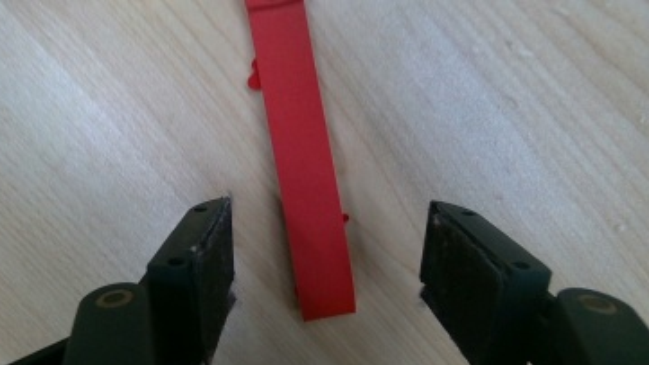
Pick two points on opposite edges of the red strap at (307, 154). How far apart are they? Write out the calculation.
Actual size ~ 1.7 cm
Endpoints: (275, 161), (329, 150)
Size in pixels = sqrt((329 - 275)**2 + (161 - 150)**2) = 55 px
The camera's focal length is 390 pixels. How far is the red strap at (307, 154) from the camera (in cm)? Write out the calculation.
Depth = focal length * actual size / size in pixels = 390 * 1.7 / 55 = 12.1 cm
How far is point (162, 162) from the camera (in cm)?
12.4
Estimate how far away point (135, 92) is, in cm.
12.1
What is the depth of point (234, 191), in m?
0.13
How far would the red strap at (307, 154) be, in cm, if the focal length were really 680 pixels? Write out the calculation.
Depth = focal length * actual size / size in pixels = 680 * 1.7 / 55 = 21.0 cm
